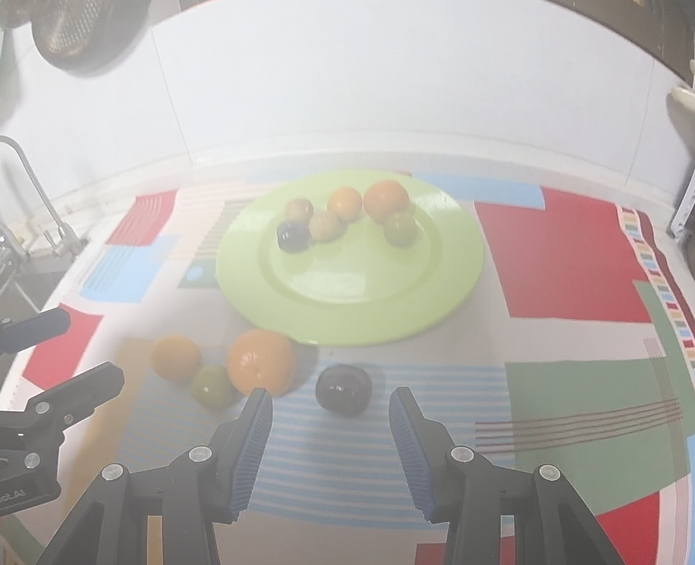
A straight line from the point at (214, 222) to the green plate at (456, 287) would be 0.26 m long.
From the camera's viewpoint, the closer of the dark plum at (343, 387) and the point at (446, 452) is the point at (446, 452).
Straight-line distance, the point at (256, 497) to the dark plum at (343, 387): 0.08 m.
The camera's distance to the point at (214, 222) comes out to 0.32 m.
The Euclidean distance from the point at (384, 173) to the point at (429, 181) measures 0.05 m.
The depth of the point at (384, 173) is 0.32 m.
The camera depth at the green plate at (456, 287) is 0.21 m.
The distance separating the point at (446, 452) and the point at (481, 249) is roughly 0.19 m.
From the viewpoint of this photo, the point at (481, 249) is 0.23 m away.
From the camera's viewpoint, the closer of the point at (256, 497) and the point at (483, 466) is the point at (483, 466).
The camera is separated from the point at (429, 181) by 0.32 m.
